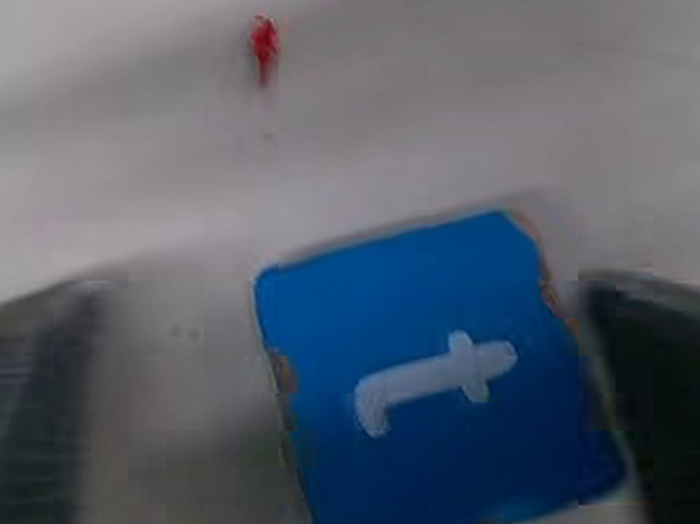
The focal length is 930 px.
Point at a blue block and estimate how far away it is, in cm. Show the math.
Position in the image: (427, 359)
Edge pixels: (289, 426), (574, 342)
Size in pixels = √((574 − 289)² + (426 − 342)²) = 297 px
Physical size ≈ 3.2 cm
Distance = focal length × physical size / size in pixels = 930 × 3.2 / 297 = 10.0 cm
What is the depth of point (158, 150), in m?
0.113
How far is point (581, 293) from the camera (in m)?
0.110
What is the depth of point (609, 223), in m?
0.114
